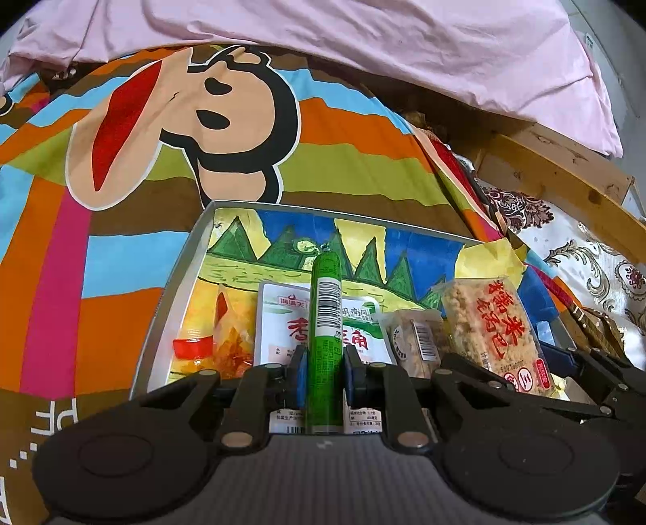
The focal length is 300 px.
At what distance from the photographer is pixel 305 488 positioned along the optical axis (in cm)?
4.5

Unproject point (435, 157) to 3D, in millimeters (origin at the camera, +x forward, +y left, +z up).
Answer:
(436, -178, 201)

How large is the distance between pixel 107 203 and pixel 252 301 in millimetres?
165

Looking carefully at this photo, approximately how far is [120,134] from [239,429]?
33.3 centimetres

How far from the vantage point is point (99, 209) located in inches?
8.08

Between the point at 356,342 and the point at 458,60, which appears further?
the point at 458,60

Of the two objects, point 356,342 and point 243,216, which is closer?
point 356,342

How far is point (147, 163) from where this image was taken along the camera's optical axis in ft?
0.804

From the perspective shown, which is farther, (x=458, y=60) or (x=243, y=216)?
(x=458, y=60)

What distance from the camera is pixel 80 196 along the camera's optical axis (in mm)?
200

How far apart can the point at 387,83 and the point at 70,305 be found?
635 mm

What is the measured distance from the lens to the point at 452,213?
0.381 metres

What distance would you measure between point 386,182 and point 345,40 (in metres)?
0.314

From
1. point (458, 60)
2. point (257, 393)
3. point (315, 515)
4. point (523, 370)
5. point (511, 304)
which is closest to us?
point (315, 515)

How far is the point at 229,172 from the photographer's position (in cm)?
30.5

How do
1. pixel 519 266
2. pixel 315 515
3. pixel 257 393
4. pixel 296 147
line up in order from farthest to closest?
1. pixel 296 147
2. pixel 519 266
3. pixel 257 393
4. pixel 315 515

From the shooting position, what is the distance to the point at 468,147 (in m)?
0.644

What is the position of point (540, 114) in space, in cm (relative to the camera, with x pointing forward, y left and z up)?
(46.5, -48.5, 37.4)

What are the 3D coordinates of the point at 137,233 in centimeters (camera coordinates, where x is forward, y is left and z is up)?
(21.0, 15.5, 3.9)

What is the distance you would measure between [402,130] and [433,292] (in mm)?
311

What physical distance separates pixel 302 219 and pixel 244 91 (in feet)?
0.778

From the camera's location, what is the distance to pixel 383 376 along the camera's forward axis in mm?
96

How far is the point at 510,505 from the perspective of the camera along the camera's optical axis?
0.111ft
